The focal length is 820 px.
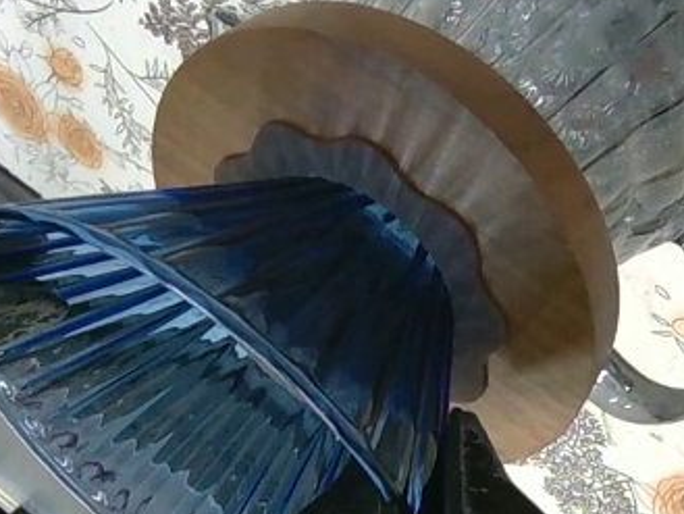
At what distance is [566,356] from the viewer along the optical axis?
5.15 inches

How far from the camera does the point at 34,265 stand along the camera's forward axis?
0.461 feet

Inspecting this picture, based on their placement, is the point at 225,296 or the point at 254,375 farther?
the point at 254,375

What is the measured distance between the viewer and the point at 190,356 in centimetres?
16.9

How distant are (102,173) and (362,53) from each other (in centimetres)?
30.1

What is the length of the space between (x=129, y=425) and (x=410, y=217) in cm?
7.3

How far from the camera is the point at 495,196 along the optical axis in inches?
4.91

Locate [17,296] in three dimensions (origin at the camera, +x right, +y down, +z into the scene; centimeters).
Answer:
(-5.1, 0.7, 13.4)

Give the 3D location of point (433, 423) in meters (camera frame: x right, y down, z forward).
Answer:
(0.014, 0.026, 0.124)

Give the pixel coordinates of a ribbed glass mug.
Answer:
(589,3)

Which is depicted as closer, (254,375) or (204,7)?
(254,375)

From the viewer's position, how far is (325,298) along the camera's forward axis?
0.124m

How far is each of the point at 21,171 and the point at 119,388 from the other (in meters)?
0.320

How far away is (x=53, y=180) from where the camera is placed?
1.421 ft

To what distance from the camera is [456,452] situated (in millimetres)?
114

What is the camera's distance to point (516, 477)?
1.137 ft

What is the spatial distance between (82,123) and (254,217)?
0.278 m

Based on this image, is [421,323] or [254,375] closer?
[421,323]
